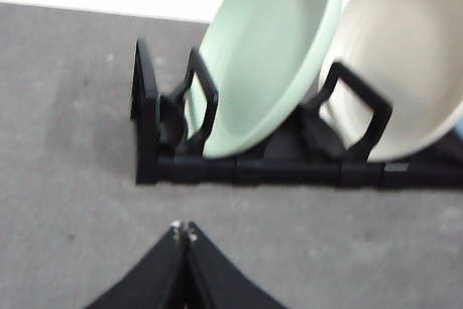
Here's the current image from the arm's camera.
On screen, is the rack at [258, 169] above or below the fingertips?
Above

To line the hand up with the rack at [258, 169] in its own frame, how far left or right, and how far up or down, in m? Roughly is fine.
0.06 m to the right, 0.08 m down

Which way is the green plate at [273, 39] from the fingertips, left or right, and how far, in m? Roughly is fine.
0.08 m to the right

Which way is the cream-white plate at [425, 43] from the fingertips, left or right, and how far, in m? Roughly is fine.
0.21 m to the right

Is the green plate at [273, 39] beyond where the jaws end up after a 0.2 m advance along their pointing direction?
Yes

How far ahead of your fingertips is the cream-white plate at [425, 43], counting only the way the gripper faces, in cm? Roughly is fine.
About 30 cm

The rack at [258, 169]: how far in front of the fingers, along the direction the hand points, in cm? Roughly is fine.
About 23 cm

